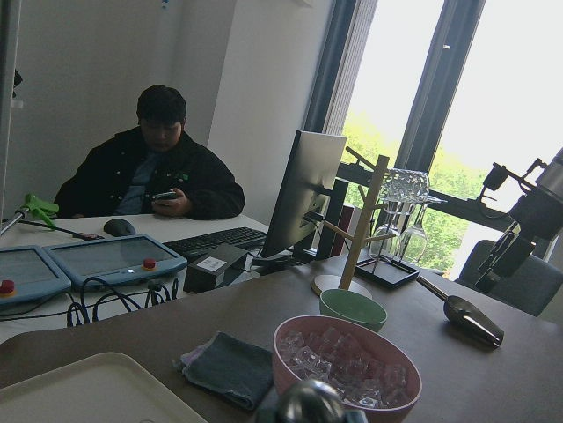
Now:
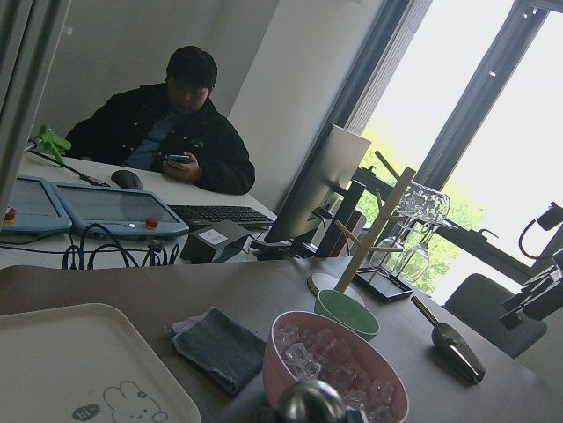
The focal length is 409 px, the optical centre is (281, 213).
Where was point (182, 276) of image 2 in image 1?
[185, 308]
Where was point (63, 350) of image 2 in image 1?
[77, 404]
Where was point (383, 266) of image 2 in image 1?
[384, 254]
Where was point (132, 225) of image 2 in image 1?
[130, 270]
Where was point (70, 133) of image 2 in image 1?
[58, 195]
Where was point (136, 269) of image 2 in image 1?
[138, 311]
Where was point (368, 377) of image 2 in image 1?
[380, 364]
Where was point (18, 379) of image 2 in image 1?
out of view
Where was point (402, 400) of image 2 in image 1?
[415, 379]
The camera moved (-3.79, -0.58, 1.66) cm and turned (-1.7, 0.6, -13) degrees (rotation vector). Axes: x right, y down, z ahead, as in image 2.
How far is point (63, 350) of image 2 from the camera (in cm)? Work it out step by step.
Same point in image 1: (77, 404)
Lens distortion: small
Corrected for the turn = (77, 404) rotated by (1.7, -0.6, 13) degrees = (38, 340)
Disparity in x = 38 - 63 = -25 px
Pixels from centre = 38 - 281 = -243 px
Depth = (focal length * move right - pixels from centre * move ahead) / disparity = (409 * (-3.79) - (-243) * 1.66) / (-25) = (-1550.11 - (-403.38)) / (-25) = -1146.73 / (-25) = 45.9 cm
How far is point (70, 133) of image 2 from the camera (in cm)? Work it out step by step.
Same point in image 1: (58, 195)
Lens distortion: small
Corrected for the turn = (58, 195) rotated by (1.7, -0.6, 13) degrees = (63, 132)
Disparity in x = 63 - 70 = -7 px, too small to triangulate
Estimated depth ≈ 165.9 cm
